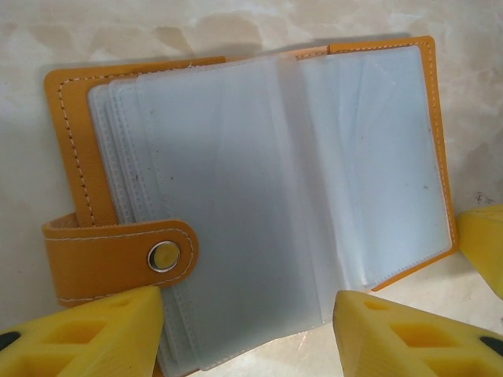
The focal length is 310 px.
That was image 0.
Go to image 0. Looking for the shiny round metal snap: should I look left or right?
left
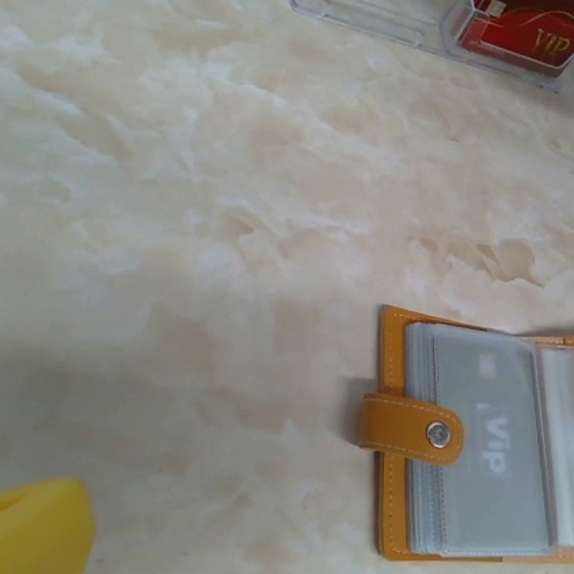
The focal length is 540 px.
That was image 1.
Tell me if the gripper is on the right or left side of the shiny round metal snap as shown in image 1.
left
